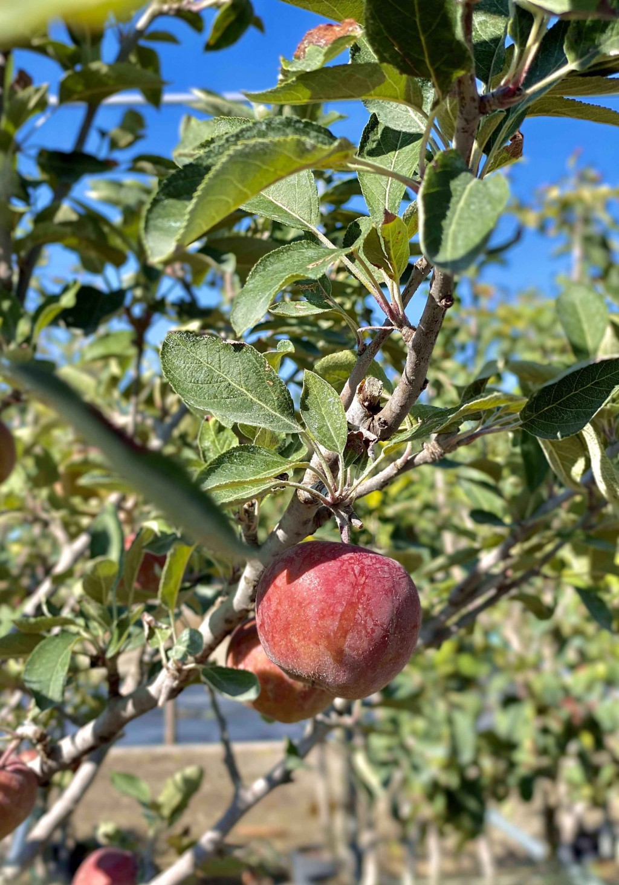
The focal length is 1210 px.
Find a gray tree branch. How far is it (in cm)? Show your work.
Location: (417, 358)
Endpoints: (384, 439), (449, 276)
Apparent size = √((449 − 384)² + (439 − 276)²) = 175 px
Physical size ≈ 8.1 cm
Depth = focal length × physical size ÷ apparent size = 1210 × 8.1 ÷ 175 = 56.0 cm
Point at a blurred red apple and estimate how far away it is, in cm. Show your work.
Location: (148, 568)
Endpoints: (133, 533), (156, 595)
Apparent size = √((156 − 133)² + (595 − 533)²) = 66 px
Physical size ≈ 5.5 cm
Depth = focal length × physical size ÷ apparent size = 1210 × 5.5 ÷ 66 = 100.8 cm
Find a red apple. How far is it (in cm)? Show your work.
Location: (337, 617)
Endpoints: (259, 581), (411, 650)
Apparent size = √((411 − 259)² + (650 − 581)²) = 167 px
Physical size ≈ 8.2 cm
Depth = focal length × physical size ÷ apparent size = 1210 × 8.2 ÷ 167 = 59.4 cm
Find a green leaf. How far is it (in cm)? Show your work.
Location: (138, 465)
Endpoints: (13, 364), (242, 553)
Apparent size = √((242 − 13)² + (553 − 364)²) = 297 px
Physical size ≈ 8.4 cm
Depth = focal length × physical size ÷ apparent size = 1210 × 8.4 ÷ 297 = 34.2 cm
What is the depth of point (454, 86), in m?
0.53
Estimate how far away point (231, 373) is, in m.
0.60
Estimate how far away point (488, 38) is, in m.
0.57
